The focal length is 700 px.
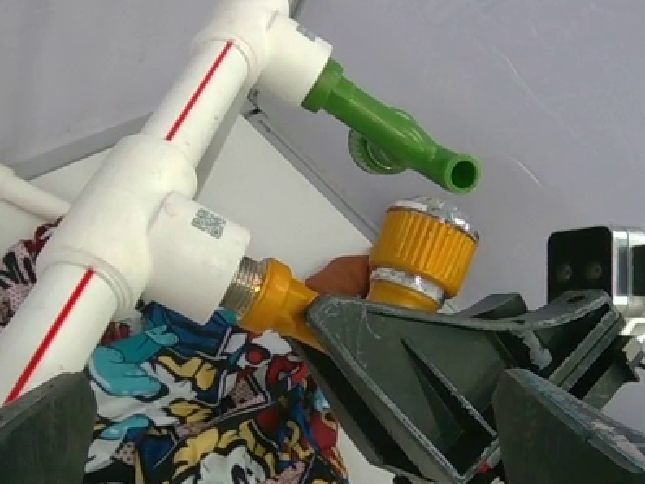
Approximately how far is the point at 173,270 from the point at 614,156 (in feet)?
2.110

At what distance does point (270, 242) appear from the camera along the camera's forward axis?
80.0cm

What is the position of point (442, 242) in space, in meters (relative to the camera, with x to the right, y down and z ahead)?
(0.045, 0.001, 0.268)

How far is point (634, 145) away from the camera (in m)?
0.738

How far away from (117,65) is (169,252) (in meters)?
0.579

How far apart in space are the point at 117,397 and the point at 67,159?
31.1 cm

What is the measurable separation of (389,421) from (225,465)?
0.350 m

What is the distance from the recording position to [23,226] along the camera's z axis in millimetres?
663

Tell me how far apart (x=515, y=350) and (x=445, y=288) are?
0.036 m

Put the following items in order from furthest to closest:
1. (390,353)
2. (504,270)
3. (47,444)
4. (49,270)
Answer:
(504,270)
(390,353)
(49,270)
(47,444)

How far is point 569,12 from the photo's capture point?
0.726 m

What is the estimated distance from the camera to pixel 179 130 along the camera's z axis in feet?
0.876

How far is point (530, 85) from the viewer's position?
2.542ft

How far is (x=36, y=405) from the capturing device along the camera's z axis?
116 millimetres

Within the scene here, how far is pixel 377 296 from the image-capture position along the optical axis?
268 millimetres

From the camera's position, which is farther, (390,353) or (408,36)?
(408,36)

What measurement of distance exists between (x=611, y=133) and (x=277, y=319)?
61.0cm

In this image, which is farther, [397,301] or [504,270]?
[504,270]

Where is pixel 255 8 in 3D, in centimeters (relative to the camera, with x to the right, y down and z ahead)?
(-3.2, -11.0, 34.1)

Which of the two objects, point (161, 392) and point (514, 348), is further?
point (161, 392)

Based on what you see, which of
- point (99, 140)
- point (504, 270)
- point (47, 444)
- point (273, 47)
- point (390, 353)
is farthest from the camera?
point (504, 270)

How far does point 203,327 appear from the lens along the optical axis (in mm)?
637

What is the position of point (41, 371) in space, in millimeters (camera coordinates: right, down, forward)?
(-76, 35, 185)
